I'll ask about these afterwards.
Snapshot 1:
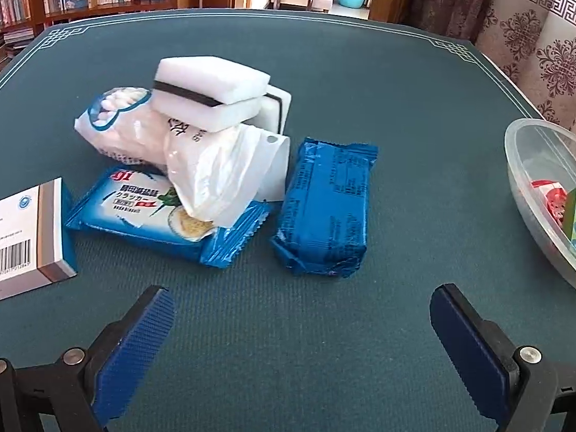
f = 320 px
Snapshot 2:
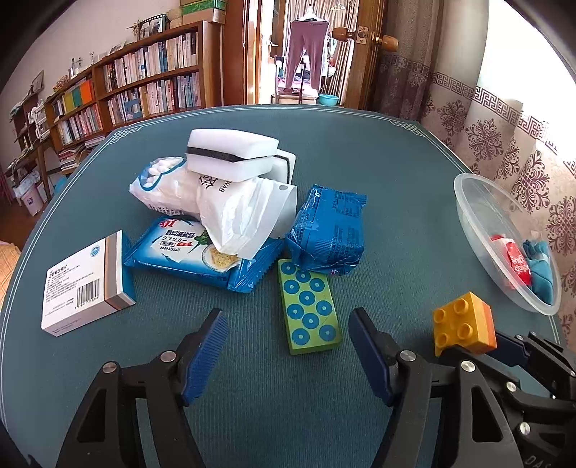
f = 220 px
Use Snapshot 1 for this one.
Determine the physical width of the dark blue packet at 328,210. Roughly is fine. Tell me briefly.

To fit around the dark blue packet at 328,210, the fingers should spread 47 millimeters.

